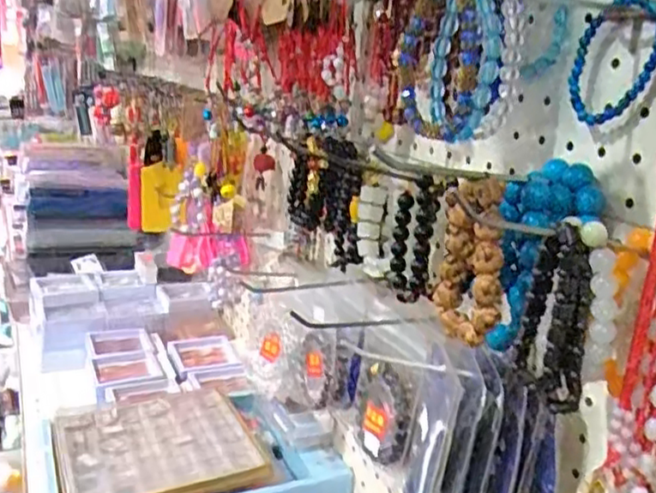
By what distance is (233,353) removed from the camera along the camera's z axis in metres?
0.966

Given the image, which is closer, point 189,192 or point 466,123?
point 466,123

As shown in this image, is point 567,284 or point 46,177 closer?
point 567,284

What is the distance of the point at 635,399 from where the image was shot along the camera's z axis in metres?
0.317

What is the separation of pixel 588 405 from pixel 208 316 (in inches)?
27.32

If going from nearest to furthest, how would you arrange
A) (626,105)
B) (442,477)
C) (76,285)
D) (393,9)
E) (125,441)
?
(626,105) → (442,477) → (393,9) → (125,441) → (76,285)

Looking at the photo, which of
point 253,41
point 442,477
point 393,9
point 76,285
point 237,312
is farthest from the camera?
point 76,285

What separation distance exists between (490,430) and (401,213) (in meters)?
0.155

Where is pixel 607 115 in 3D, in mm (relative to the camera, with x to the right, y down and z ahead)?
(157, -74, 369)

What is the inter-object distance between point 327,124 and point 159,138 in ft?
1.128

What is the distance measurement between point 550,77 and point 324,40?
0.899 ft

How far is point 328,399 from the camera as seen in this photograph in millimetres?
564

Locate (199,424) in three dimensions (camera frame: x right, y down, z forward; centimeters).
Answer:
(-13.9, 19.3, 72.2)

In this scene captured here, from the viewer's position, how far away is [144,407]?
2.453 ft

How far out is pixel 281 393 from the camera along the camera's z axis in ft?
2.142

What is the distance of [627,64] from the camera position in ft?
1.205

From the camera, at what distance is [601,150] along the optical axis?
38.3 centimetres

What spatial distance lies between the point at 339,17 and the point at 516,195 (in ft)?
0.945

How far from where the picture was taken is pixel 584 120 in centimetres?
38.4

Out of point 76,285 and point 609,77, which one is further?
point 76,285

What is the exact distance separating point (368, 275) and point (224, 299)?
13.87 inches

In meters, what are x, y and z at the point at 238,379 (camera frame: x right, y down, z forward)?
(-0.115, 0.172, 0.861)

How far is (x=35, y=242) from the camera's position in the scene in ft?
4.304
